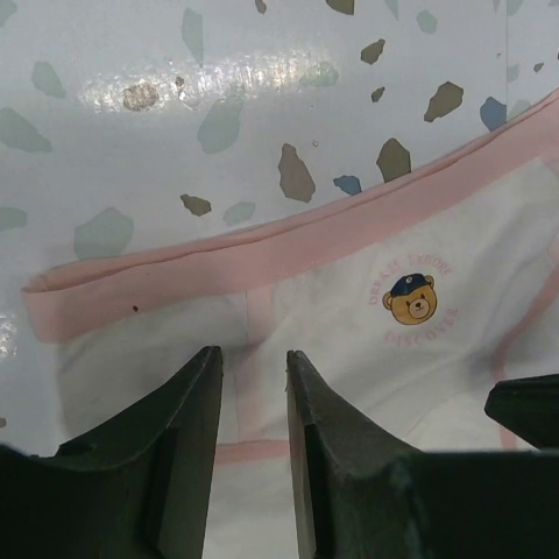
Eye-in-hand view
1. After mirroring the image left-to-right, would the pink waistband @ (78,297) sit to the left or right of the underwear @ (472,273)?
Right
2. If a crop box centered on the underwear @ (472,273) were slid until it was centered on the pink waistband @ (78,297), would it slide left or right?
Left
